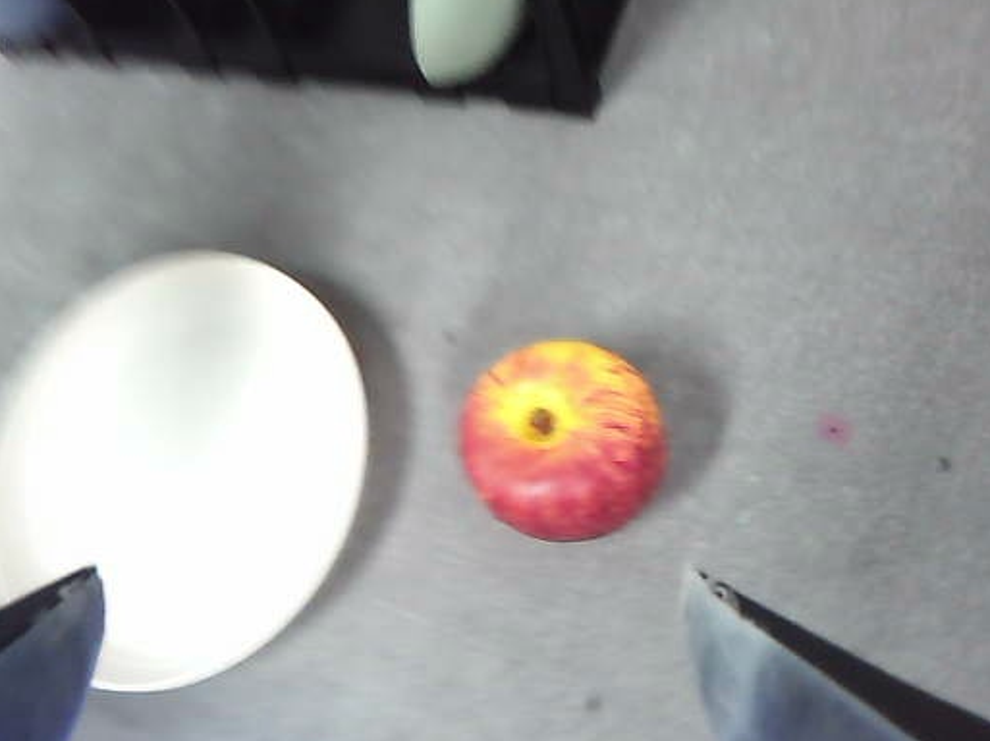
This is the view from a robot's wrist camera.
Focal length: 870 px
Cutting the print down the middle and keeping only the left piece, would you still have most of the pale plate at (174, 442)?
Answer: Yes
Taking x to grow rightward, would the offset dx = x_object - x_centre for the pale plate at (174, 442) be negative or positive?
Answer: Negative
